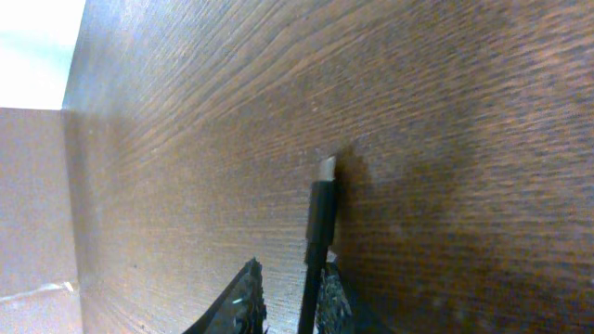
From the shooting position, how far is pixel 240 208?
0.459 ft

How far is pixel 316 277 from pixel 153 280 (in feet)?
0.683

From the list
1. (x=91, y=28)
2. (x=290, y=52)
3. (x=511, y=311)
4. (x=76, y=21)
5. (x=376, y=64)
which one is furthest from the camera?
(x=76, y=21)

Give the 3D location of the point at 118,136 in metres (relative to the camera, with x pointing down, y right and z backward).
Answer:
(-0.030, -0.183, -0.312)

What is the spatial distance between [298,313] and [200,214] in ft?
0.278

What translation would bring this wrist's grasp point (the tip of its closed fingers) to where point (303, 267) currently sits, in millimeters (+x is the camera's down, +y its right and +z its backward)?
(2, 3, -15)

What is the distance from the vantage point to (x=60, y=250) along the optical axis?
0.697 metres

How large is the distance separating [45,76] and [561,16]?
30.33 inches

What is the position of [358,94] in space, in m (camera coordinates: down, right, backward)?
(-0.021, 0.019, -0.088)

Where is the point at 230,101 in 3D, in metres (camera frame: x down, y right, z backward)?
(-0.030, -0.030, -0.142)

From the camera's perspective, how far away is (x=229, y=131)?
0.143 meters

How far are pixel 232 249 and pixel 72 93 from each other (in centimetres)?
59.1

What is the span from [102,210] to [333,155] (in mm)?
412

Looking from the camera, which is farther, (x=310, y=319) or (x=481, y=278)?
(x=310, y=319)

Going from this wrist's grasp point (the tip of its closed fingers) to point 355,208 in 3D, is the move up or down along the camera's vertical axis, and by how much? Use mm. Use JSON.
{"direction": "up", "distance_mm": 22}

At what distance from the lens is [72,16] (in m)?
0.428

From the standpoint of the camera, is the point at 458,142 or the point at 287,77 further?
the point at 287,77

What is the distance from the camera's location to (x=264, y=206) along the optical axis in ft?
0.415

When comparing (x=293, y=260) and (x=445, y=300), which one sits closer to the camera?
(x=445, y=300)

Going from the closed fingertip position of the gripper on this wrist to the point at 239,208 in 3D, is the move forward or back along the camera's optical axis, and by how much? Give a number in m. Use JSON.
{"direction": "forward", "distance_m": 0.046}

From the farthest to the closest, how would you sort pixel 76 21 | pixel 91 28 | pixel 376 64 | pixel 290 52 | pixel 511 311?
pixel 76 21, pixel 91 28, pixel 290 52, pixel 376 64, pixel 511 311

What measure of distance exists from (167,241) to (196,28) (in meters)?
0.146

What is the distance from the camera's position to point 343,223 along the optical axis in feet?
0.312

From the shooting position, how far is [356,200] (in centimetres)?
9.1

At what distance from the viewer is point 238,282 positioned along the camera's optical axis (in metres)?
0.077

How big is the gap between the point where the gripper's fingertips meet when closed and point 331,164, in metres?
0.037

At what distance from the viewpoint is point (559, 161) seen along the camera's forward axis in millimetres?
56
